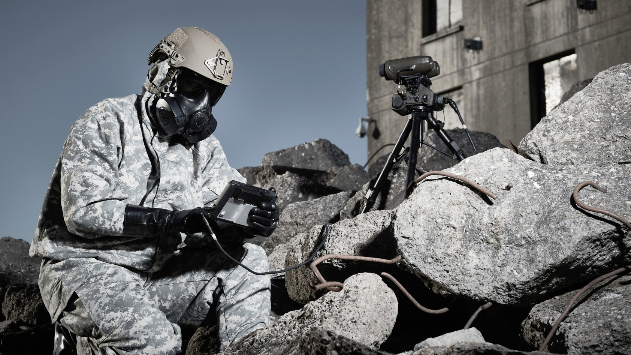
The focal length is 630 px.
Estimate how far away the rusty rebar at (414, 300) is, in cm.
293.2
